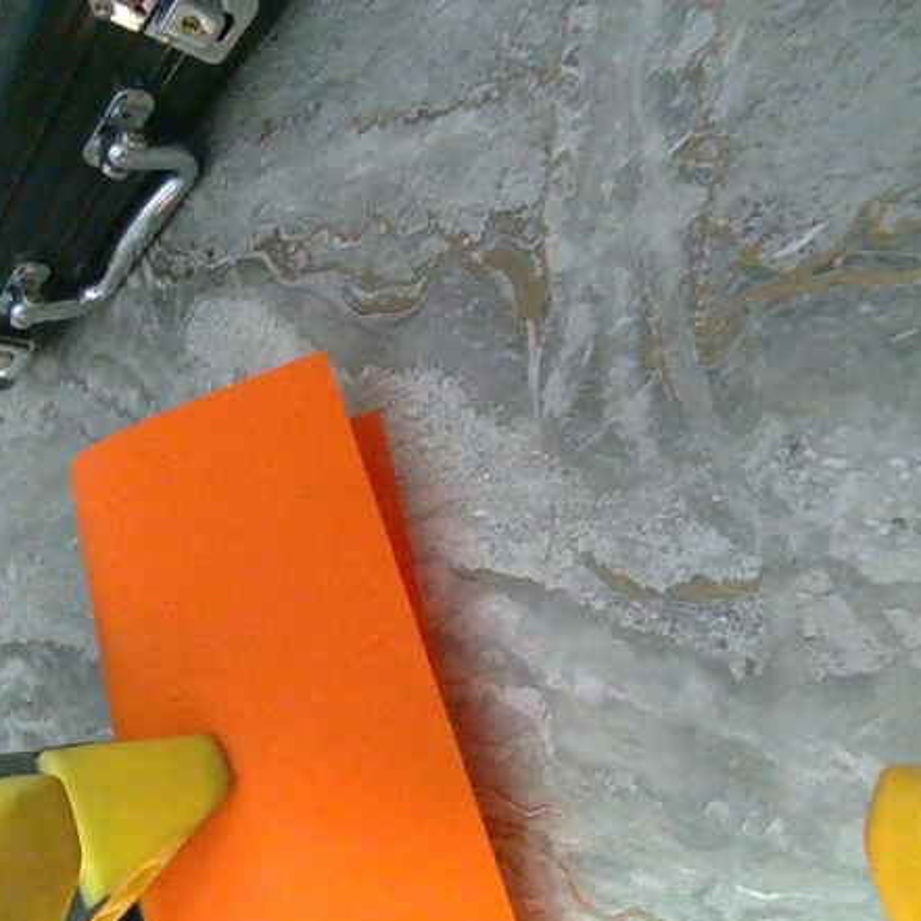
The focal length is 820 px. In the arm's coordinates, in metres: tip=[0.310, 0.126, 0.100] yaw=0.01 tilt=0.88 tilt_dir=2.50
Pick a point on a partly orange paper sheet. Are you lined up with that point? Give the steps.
Partly orange paper sheet: at (249, 600)
Spot straight below the gripper: (782, 697)
Error right in the image ~ -0.114 m
Error up in the image ~ 0.017 m
Image right, in the arm's axes = (cos(yaw), sin(yaw)) = (cos(0.01), sin(0.01)) = (1.000, 0.010)
Image up, in the arm's axes = (-sin(yaw), cos(yaw)) = (-0.010, 1.000)
Move = error right * image right + error up * image up = -0.114 * (1.000, 0.010) + 0.017 * (-0.010, 1.000) = (-0.114, 0.016) m
Goal = tip + move = (0.310, 0.126) + (-0.114, 0.016) = (0.196, 0.142) m
Distance to move = sqrt((-0.114)**2 + 0.016**2) = 0.115 m
Lined up (within 0.02 m)? 0.115 >= 0.02, so no
